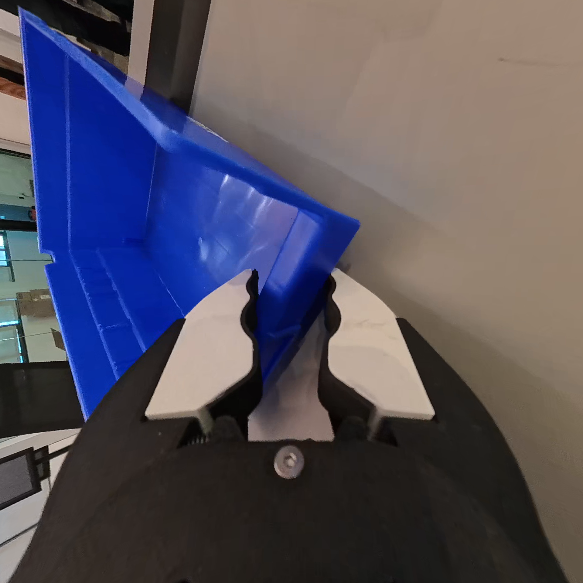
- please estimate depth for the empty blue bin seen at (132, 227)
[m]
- 0.319 m
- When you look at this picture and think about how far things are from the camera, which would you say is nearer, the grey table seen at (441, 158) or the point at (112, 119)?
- The grey table seen at (441, 158)
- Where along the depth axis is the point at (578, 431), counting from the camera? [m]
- 0.088 m
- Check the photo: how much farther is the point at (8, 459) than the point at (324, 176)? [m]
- 0.823 m
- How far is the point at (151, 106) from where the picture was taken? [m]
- 0.073 m
